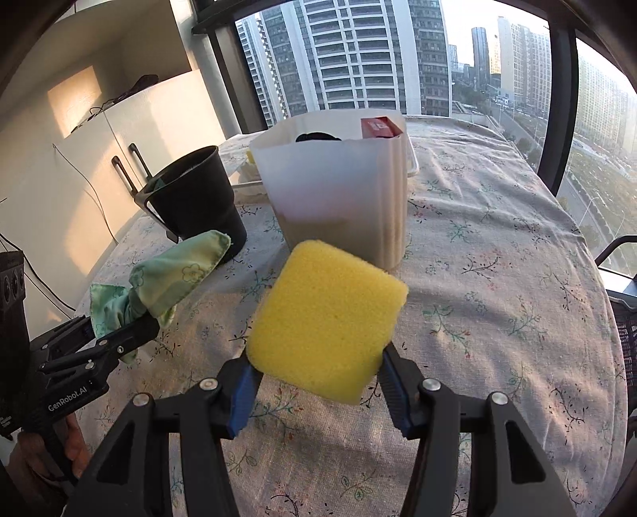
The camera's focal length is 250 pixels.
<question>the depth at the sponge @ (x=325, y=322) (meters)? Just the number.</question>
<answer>0.102</answer>
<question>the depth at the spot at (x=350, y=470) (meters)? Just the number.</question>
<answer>0.116</answer>
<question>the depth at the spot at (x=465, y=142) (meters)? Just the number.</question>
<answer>0.367</answer>
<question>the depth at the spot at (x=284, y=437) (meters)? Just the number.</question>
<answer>0.137</answer>
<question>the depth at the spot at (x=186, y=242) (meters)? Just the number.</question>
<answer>0.145</answer>
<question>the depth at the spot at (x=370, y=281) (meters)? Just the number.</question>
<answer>0.110</answer>
